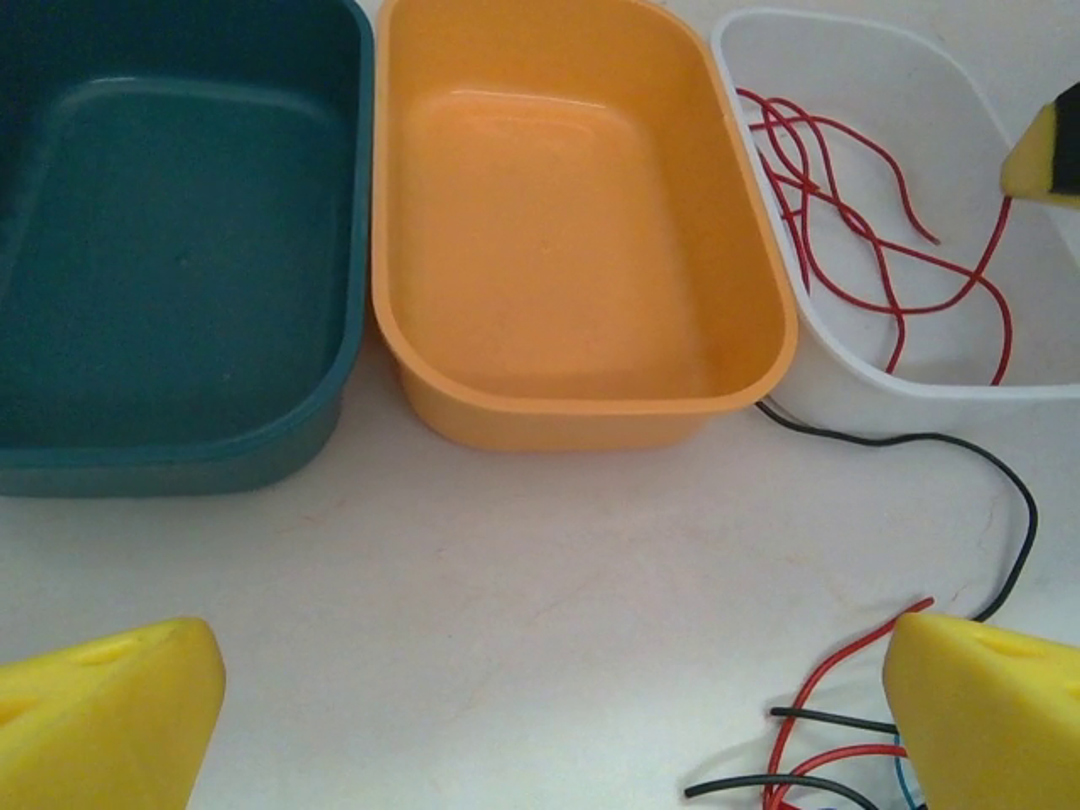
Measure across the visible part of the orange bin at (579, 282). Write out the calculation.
True span: about 16.3 cm
Edge pixels: (373, 225), (768, 225)
Span in pixels = 768 - 373 = 395 px
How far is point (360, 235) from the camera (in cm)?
23.7
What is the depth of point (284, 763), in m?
0.22
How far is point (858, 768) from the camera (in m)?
0.25
